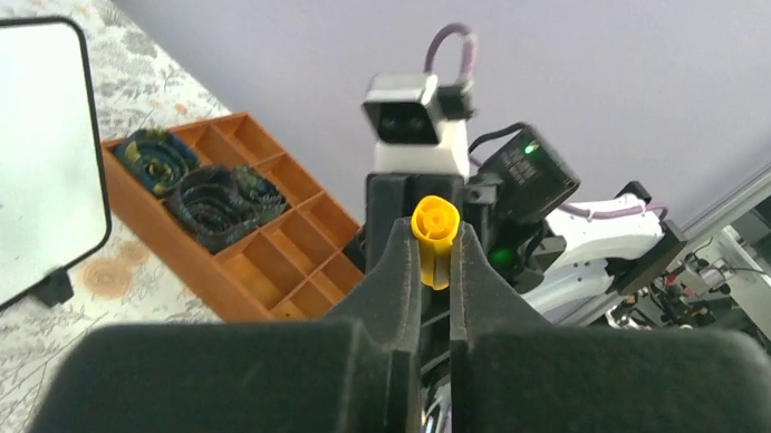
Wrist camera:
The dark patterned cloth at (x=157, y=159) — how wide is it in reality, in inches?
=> 2.7 in
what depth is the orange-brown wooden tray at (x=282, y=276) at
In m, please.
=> 0.592 m
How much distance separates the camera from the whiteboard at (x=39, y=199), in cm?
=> 37.4 cm
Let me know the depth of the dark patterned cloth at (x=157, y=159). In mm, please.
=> 539 mm
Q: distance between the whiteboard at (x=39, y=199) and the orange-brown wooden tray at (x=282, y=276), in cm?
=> 27.0 cm
